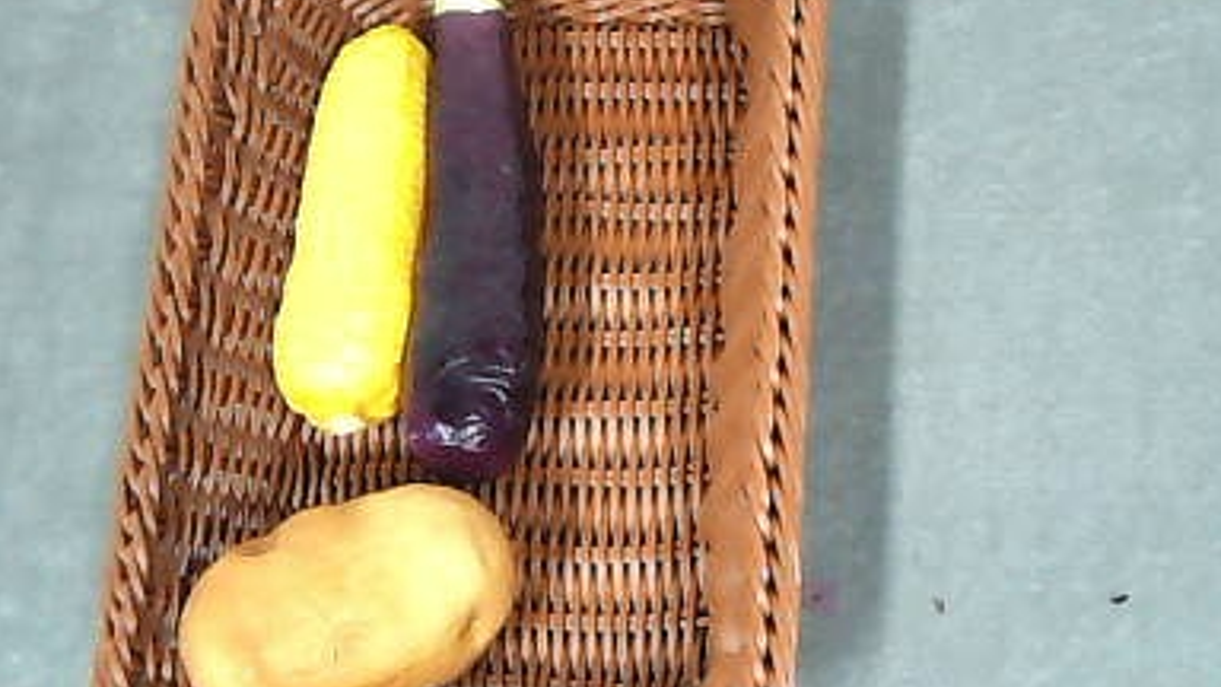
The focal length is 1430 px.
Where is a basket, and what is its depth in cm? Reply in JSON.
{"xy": [767, 230], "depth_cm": 40.5}
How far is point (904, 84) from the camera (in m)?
0.475
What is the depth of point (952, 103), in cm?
47.1
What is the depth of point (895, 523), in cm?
44.1
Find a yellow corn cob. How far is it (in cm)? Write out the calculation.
Pixel: (354, 227)
Opposite edges: (327, 430), (386, 27)
Span in the image = √((386 - 327)² + (430 - 27)²) = 407 px
True span ≈ 13.1 cm
Depth = focal length · true span / span in the image = 1430 · 13.1 / 407 = 46.0 cm
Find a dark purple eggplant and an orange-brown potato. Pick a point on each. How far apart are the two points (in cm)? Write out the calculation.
Dark purple eggplant: pixel (472, 230), depth ≈ 42.5 cm
Orange-brown potato: pixel (344, 605), depth ≈ 38.3 cm
Gap in the image plane ≈ 11.1 cm
Depth gap = 42.5 - 38.3 = 4.2 cm
Total distance = √(gap in the image plane² + depth gap²) = √(11.1² + 4.2²) = 11.9 cm
